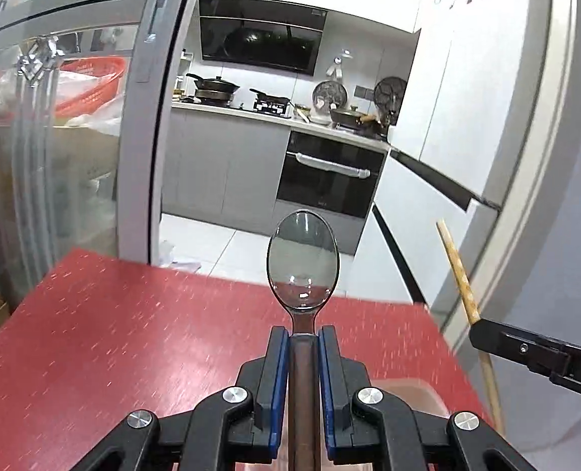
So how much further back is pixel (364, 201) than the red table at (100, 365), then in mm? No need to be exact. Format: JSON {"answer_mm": 1624}
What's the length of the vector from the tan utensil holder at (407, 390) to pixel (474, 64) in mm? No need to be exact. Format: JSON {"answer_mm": 789}
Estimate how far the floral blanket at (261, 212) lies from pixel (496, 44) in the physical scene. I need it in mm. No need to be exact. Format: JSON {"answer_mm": null}
